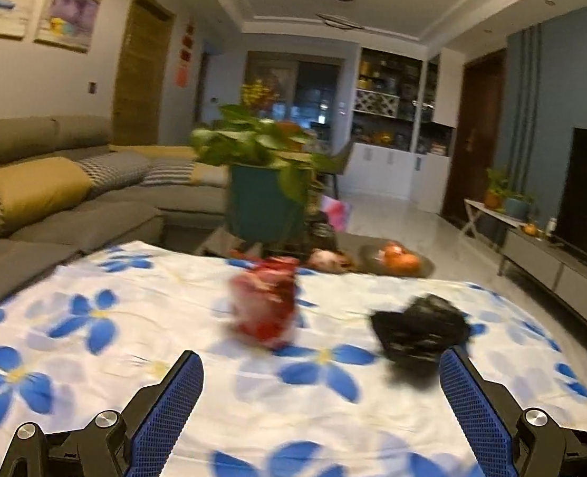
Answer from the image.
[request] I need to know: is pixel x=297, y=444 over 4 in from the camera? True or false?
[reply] True
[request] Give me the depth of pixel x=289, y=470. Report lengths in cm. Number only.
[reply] 17.2
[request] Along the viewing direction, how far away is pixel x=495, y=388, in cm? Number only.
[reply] 7.1
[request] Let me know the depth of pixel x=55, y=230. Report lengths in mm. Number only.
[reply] 1021
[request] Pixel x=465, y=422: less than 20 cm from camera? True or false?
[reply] True
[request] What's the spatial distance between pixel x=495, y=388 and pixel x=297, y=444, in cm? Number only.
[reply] 16.9
